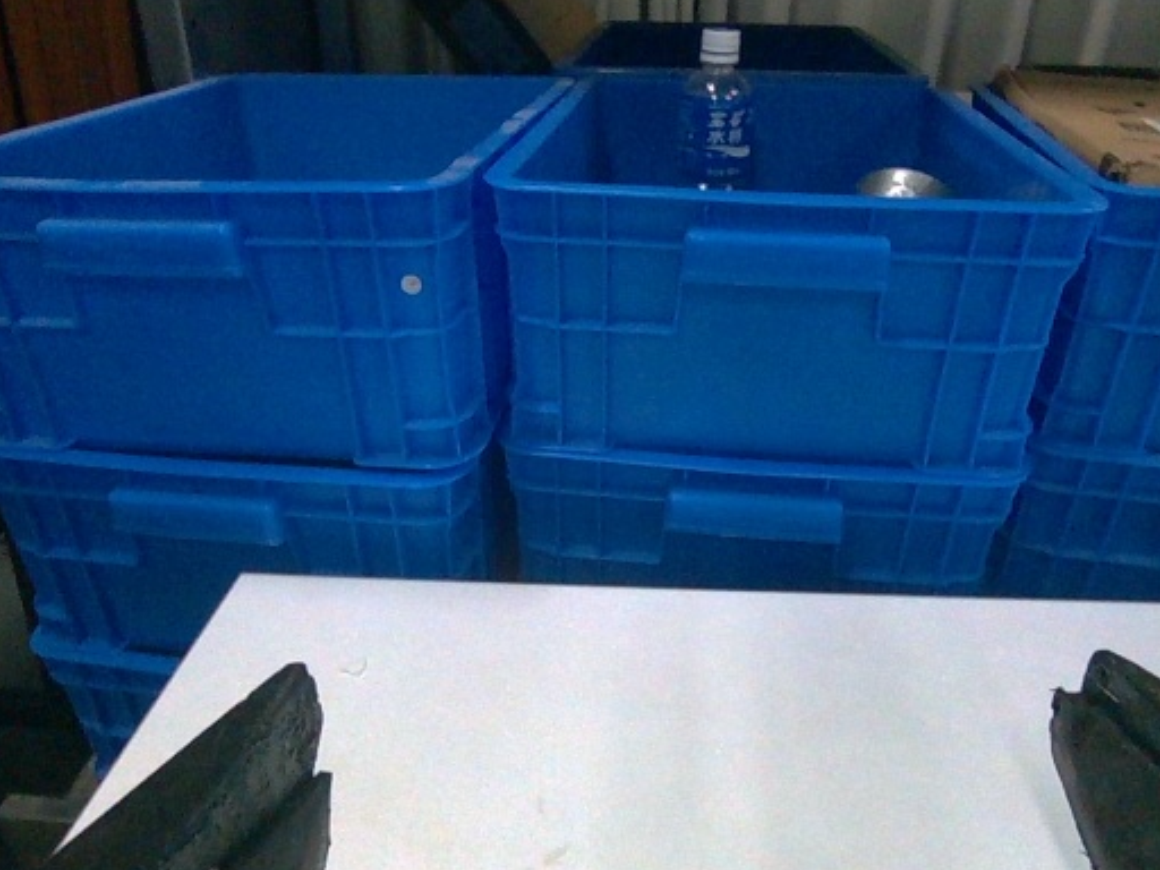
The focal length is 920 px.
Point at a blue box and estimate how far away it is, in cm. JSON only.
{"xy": [789, 320], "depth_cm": 49.3}
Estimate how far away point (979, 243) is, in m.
0.462
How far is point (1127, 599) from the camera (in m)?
0.606
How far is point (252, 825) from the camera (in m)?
0.083
